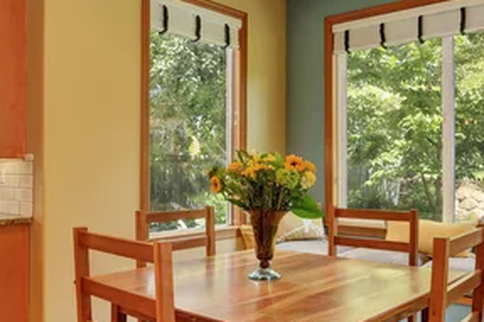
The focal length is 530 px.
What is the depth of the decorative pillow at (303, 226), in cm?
406.6
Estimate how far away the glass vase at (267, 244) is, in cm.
193.4
